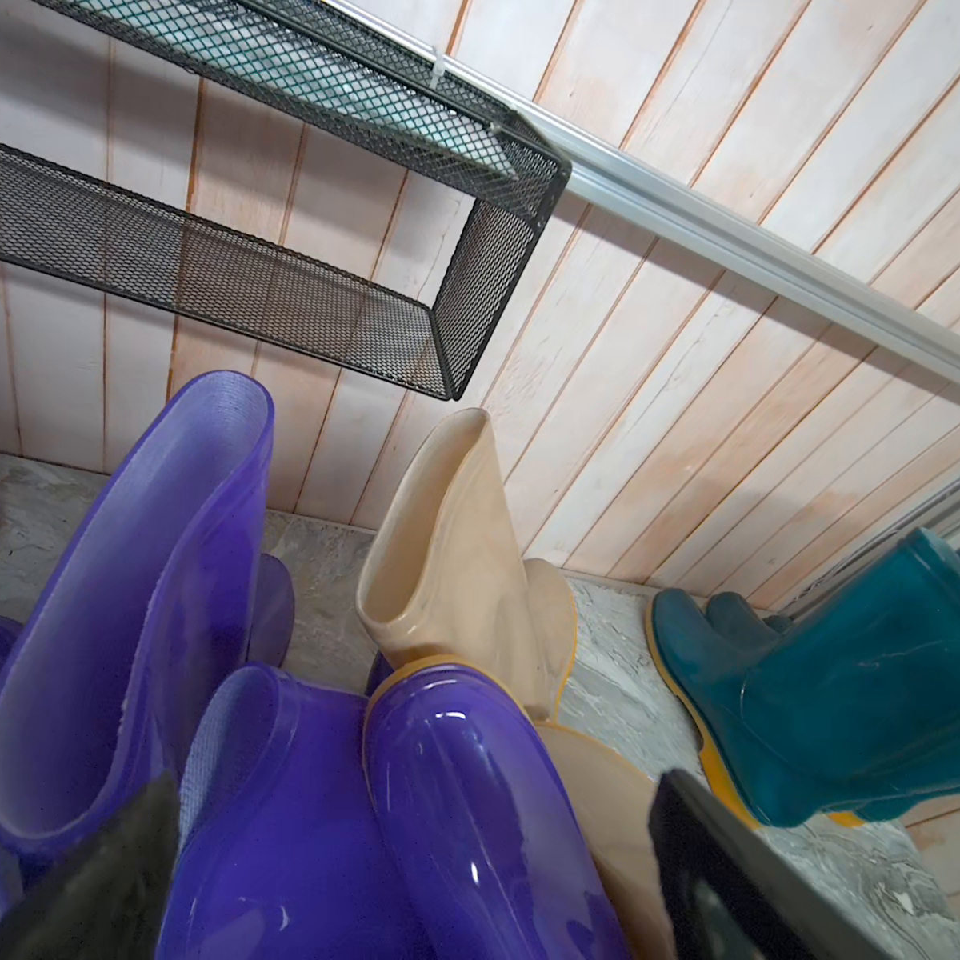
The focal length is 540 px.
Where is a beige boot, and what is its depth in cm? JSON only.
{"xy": [448, 594], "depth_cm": 25.7}
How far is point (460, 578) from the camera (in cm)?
26.9
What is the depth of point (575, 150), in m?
0.346
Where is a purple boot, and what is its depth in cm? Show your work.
Position in the image: (486, 842)
Edge pixels: (397, 861), (564, 792)
Span in the image = sqrt((564 - 397)^2 + (861 - 792)^2) = 181 px
Physical span ≈ 7.9 cm
Distance from the camera = focal length * physical span / span in the image = 540 * 7.9 / 181 = 23.6 cm
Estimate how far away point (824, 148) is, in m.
0.398
